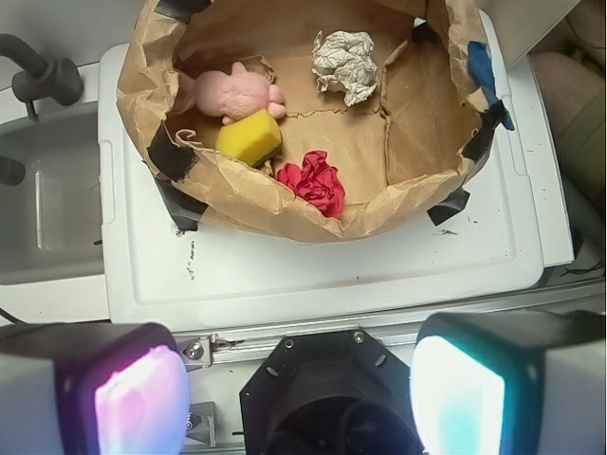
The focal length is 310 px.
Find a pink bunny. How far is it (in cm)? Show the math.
Pixel: (232, 97)
Endpoints: (224, 73), (230, 123)
Size in the image = √((230 - 224)² + (123 - 73)²) = 50 px
Physical size ≈ 4.1 cm
Distance = focal length · physical size / size in the image = 310 · 4.1 / 50 = 25.4 cm
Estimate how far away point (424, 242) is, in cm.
28.3
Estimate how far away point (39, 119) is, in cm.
33.0
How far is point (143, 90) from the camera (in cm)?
20.4
